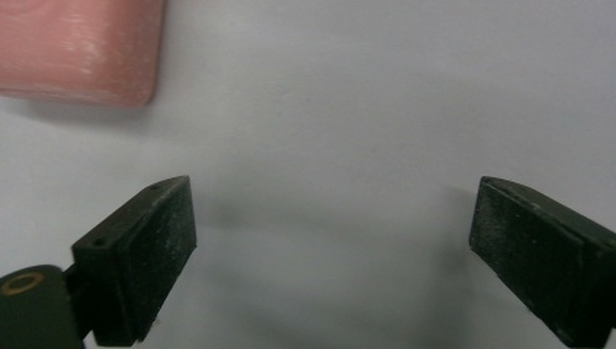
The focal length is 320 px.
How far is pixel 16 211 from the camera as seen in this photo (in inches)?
4.25

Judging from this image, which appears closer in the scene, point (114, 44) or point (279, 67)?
point (114, 44)

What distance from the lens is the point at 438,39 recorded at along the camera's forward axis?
10.5cm

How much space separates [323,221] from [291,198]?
1.3 cm

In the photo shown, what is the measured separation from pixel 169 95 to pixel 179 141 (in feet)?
0.054

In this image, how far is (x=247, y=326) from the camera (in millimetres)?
103

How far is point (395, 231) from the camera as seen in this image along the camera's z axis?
102mm

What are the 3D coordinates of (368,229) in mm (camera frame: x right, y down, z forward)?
(20, 18, 102)

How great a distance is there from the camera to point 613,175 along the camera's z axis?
0.100m

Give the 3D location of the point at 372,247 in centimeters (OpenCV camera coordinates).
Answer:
(2.1, 2.4, 10.2)

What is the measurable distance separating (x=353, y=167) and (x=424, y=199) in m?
0.025

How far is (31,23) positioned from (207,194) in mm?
64

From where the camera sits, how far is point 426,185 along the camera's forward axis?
0.336 ft

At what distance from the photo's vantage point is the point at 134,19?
90 mm

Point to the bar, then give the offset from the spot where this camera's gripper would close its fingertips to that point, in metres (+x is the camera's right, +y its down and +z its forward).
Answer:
[79, 50], offset (-0.069, -0.039, -0.030)

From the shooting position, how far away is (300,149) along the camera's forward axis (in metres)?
0.104

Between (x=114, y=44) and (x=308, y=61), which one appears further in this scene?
(x=308, y=61)
